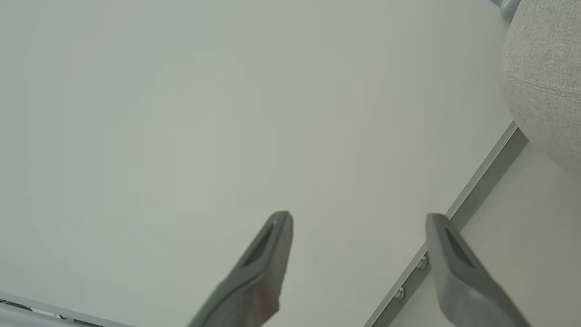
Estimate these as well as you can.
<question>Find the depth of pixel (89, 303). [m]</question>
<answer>0.771 meters</answer>
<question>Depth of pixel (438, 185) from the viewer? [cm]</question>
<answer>67.2 centimeters</answer>
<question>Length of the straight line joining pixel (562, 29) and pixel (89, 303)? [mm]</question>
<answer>935 millimeters</answer>
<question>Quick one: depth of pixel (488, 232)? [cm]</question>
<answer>65.1 centimeters</answer>
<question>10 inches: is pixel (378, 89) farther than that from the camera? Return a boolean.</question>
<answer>true</answer>
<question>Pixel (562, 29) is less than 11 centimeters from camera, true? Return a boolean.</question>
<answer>false</answer>
